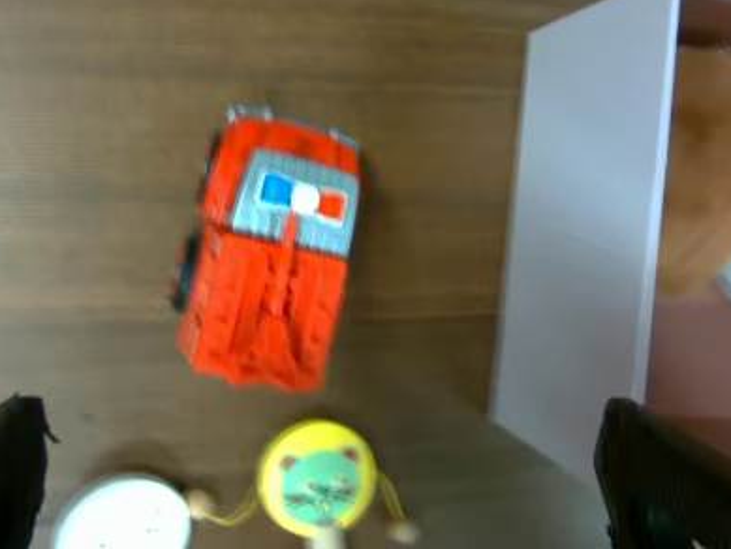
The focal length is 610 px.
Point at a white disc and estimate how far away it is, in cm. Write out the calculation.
Pixel: (126, 514)
Endpoints: (62, 512), (188, 512)
Apparent size = 188 - 62 = 126 px
True size ≈ 4.9 cm
Depth = focal length * true size / apparent size = 610 * 4.9 / 126 = 23.7 cm
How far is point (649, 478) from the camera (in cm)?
8.0
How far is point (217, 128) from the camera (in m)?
0.26
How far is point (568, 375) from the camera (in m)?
0.24
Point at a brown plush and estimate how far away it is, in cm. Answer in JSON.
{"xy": [728, 143], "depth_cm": 22.2}
